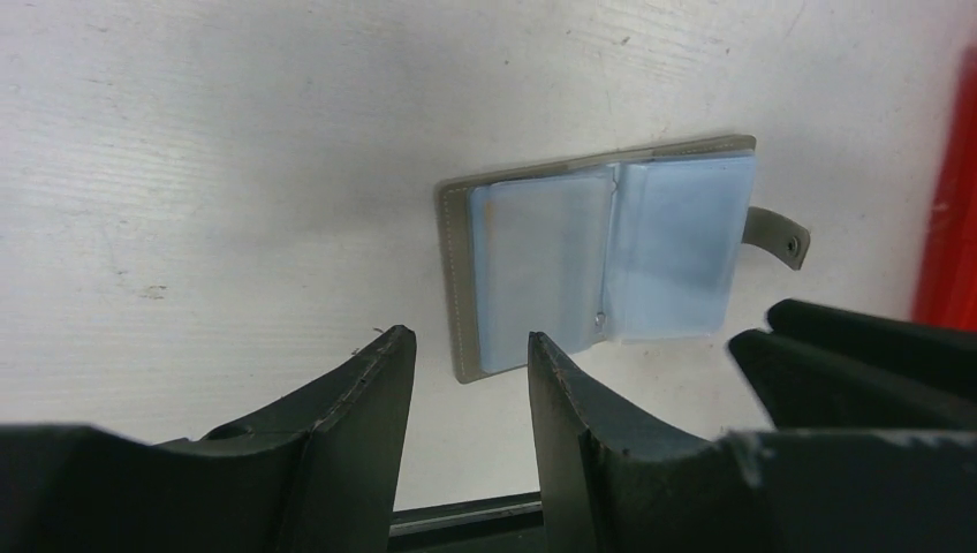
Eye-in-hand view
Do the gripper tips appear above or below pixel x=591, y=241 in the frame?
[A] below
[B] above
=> [A]
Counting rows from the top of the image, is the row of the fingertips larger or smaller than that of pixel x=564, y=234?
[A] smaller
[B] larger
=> [B]
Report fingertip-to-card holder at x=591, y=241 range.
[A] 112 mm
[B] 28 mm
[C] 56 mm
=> [A]
